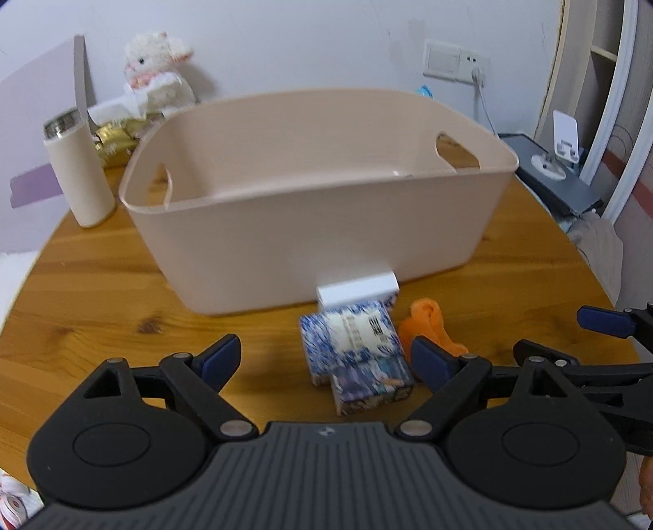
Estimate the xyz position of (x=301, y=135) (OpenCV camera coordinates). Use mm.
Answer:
(-28, -147, 327)

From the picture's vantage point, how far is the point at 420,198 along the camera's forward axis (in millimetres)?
176

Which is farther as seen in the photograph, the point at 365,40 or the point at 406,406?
the point at 365,40

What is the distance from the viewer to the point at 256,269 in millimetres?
191

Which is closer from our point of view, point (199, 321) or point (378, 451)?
point (378, 451)

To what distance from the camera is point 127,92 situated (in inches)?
16.79

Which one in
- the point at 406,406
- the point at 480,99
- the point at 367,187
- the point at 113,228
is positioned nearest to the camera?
the point at 367,187

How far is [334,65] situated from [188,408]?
0.675 m

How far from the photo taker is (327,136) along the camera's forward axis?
0.334 m

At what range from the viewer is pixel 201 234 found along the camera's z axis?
0.515 feet

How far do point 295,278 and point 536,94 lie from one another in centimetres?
85.5

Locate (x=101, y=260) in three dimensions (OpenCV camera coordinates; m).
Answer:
(-0.254, -0.006, 0.277)

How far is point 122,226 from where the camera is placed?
1.042ft

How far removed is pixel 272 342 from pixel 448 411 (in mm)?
173

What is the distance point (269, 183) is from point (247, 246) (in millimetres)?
203

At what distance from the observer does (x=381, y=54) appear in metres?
0.542

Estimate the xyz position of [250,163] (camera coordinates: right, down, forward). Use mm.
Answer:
(-88, -117, 333)

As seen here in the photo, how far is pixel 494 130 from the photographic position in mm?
681

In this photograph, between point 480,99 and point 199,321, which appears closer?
point 199,321

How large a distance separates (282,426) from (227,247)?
5.01 inches

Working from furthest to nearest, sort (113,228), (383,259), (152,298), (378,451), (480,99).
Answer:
(480,99) → (113,228) → (152,298) → (383,259) → (378,451)

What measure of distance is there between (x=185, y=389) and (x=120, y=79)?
2.486ft

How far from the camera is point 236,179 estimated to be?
0.340m
